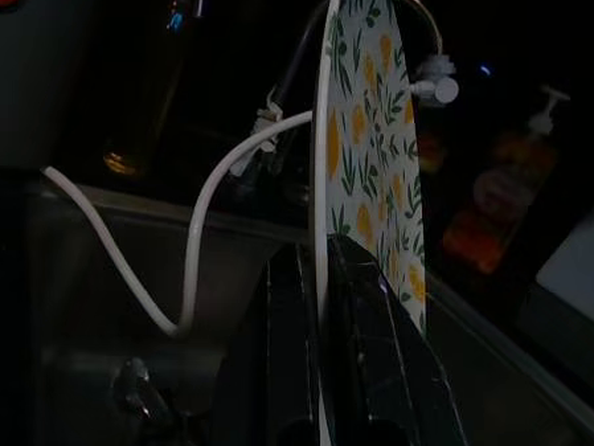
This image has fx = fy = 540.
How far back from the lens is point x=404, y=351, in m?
0.077 m
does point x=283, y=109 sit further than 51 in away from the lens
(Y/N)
N
